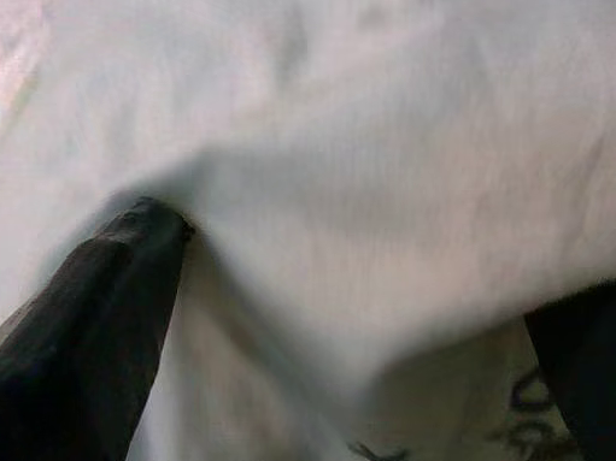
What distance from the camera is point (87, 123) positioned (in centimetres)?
12.0

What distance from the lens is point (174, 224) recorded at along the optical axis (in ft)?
0.283

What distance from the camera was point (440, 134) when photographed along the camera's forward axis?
0.227ft

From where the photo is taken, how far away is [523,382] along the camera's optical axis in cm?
9.2

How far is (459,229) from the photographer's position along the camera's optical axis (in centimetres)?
6.7

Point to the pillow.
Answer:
(379,136)

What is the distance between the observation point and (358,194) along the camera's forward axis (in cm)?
7.5

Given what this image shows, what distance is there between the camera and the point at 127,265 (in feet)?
0.238

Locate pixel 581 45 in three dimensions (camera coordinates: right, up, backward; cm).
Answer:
(3.8, 2.5, -6.6)

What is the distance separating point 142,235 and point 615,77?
0.235 feet

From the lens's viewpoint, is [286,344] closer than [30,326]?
No

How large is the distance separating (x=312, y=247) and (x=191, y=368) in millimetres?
42

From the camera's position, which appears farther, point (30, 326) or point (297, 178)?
point (297, 178)

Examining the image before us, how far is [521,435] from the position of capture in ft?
0.354

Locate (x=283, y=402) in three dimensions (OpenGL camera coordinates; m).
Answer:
(-0.005, -0.035, -0.101)

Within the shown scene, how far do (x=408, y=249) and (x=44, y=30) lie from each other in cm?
75.9

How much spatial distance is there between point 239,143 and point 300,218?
0.065ft

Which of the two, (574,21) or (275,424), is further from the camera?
(275,424)
